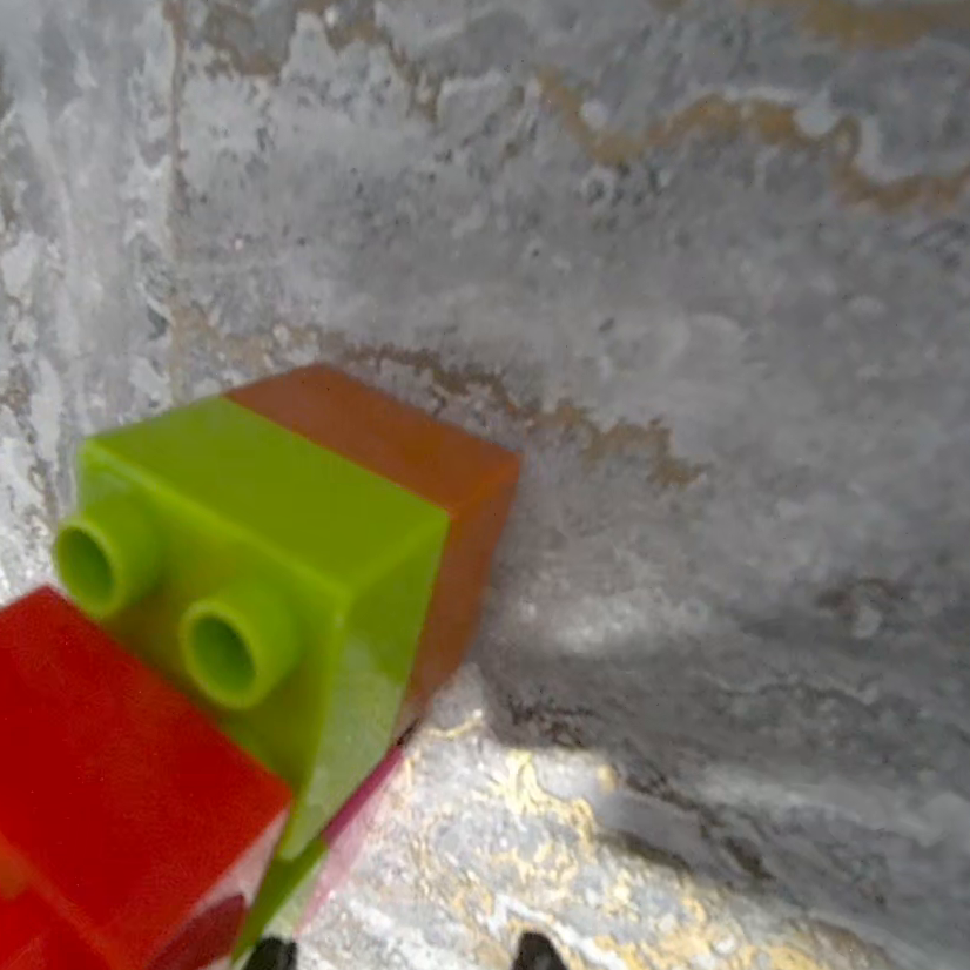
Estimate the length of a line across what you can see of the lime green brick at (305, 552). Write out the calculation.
True span ≈ 2.8 cm
Opposite edges: (161, 672), (392, 481)
Apparent span = sqrt((392 - 161)^2 + (672 - 481)^2) = 300 px
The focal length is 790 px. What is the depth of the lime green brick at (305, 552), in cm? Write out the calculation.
Depth = focal length * true span / apparent span = 790 * 2.8 / 300 = 7.4 cm
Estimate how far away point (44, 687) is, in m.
0.067
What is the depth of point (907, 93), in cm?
6.7
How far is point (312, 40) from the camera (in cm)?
9.1
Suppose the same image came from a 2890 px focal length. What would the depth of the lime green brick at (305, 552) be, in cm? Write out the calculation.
Depth = focal length * true span / apparent span = 2890 * 2.8 / 300 = 27.0 cm
